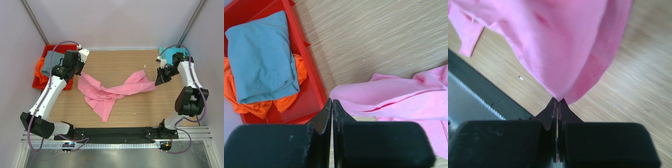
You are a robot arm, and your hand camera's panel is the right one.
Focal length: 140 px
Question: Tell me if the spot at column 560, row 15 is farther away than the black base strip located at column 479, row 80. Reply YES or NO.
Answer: NO.

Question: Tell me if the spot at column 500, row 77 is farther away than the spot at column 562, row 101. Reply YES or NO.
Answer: YES.

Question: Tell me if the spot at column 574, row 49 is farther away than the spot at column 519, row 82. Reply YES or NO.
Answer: NO.

